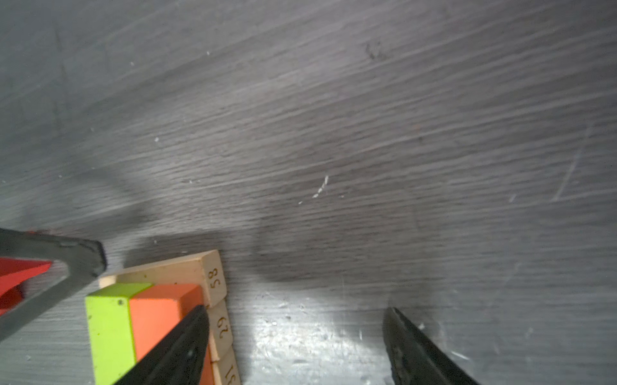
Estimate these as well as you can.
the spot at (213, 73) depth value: 0.116 m
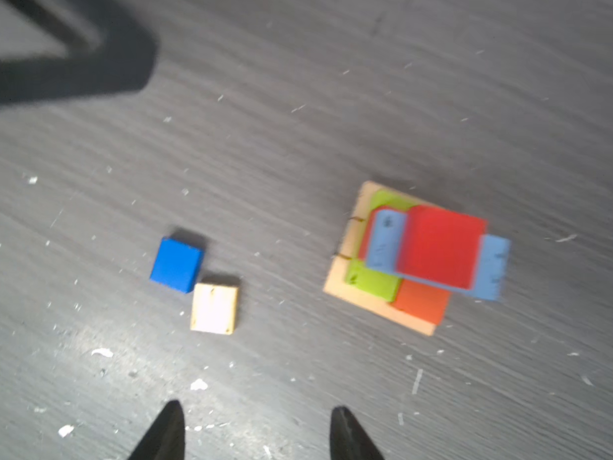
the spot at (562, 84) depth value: 0.252 m
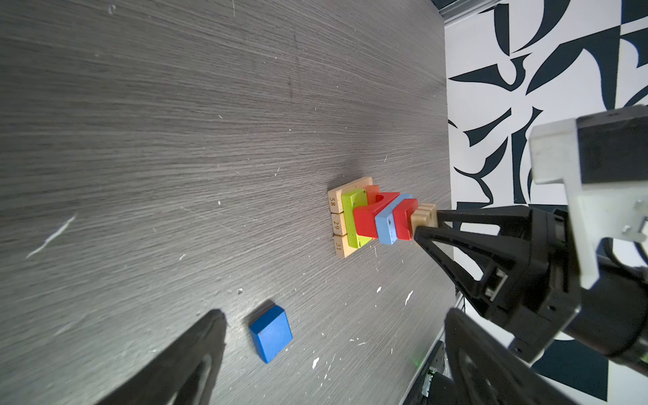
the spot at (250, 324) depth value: 0.201 m
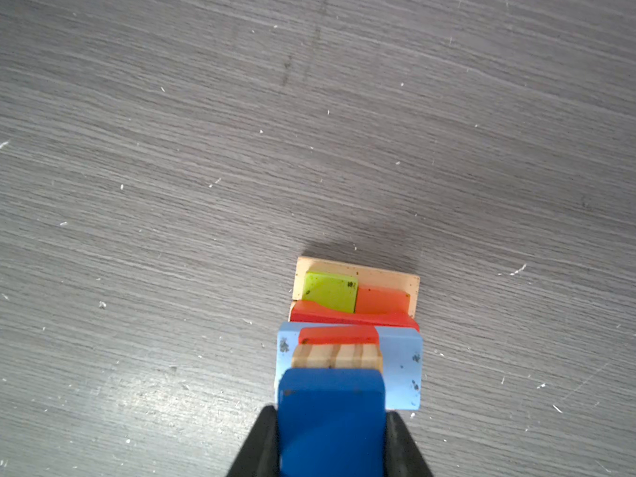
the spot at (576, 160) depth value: 0.188 m
